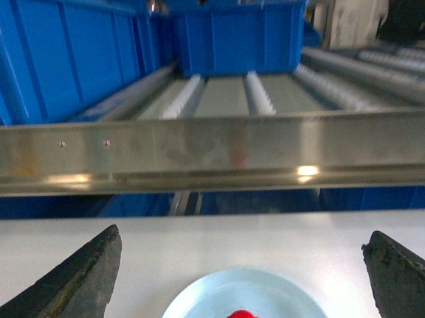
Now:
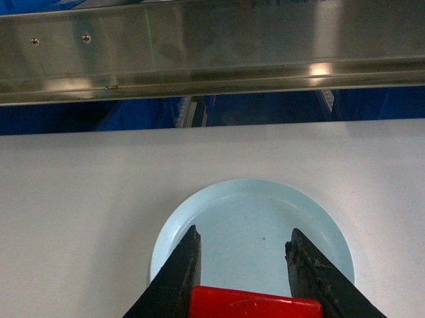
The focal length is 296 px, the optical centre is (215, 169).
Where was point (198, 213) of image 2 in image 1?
[195, 303]
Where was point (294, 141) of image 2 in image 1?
[285, 231]
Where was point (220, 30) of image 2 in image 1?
[219, 140]
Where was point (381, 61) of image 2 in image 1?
[353, 166]
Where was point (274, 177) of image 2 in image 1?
[267, 266]
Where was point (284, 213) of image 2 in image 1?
[277, 303]
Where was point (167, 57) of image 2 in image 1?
[174, 159]
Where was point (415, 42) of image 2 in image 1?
[379, 152]
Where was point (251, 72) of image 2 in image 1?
[245, 172]
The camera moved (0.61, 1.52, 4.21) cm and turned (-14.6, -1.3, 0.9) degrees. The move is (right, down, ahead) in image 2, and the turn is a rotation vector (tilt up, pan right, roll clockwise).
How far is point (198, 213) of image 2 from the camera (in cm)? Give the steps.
In image 1: (195, 303)
Lens distortion: small
Without the rotation = (195, 303) rotated by (14.6, 1.3, -0.9) degrees = (204, 220)
Parallax in y = 220 − 213 = 7 px, too small to triangulate
Depth by eye ≈ 32.5 cm
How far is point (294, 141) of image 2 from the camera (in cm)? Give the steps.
In image 1: (285, 231)
Lens distortion: small
Without the rotation = (285, 231) rotated by (14.6, 1.3, -0.9) degrees = (291, 154)
Parallax in y = 154 − 141 = 13 px
Pixels from centre = 154 − 169 = -15 px
Depth = (focal length × move down − pixels from centre × move ahead) / parallax = (296 × 1.52 − (-15) × 4.21) / 13 = (449.92 − (-63.15)) / 13 = 513.07 / 13 = 39.5 cm
